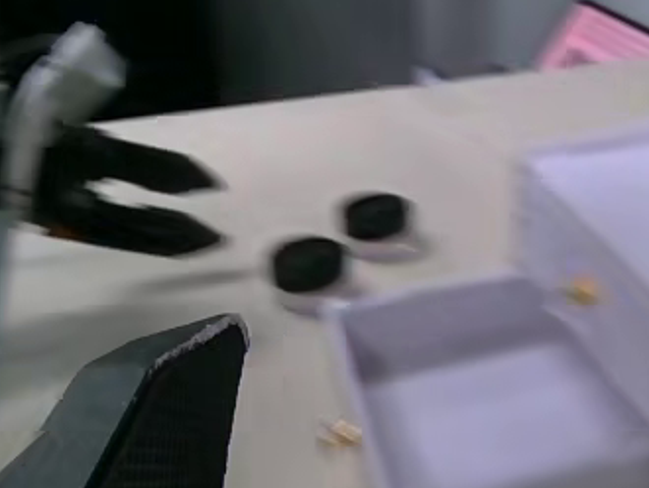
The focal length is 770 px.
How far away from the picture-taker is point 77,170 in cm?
45.9

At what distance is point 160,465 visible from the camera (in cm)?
7.3

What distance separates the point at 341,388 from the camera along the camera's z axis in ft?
1.303

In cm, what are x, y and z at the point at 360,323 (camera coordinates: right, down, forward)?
(1.9, 4.1, 39.9)

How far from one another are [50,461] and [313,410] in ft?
1.062

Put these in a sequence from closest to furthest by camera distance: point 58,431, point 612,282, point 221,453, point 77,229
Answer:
point 58,431, point 221,453, point 612,282, point 77,229

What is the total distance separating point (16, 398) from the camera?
1.351 ft

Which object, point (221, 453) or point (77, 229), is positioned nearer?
point (221, 453)

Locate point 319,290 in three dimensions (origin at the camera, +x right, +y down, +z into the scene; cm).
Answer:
(-0.2, 2.8, 47.0)

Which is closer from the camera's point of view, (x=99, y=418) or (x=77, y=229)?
(x=99, y=418)

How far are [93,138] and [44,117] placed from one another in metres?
0.034

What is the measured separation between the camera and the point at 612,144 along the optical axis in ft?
1.189

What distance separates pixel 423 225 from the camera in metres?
0.543

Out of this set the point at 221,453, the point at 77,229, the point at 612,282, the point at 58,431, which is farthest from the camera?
the point at 77,229

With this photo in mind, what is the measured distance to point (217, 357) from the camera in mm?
93

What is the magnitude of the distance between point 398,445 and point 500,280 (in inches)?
4.04

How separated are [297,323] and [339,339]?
0.078 m

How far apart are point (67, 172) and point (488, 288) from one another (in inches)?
9.49

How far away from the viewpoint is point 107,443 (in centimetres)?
6.7

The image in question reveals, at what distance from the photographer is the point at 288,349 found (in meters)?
0.432

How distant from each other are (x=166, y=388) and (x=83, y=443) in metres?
0.010

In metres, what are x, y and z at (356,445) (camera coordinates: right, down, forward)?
(0.015, 0.093, 0.358)

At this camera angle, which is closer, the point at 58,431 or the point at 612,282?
the point at 58,431
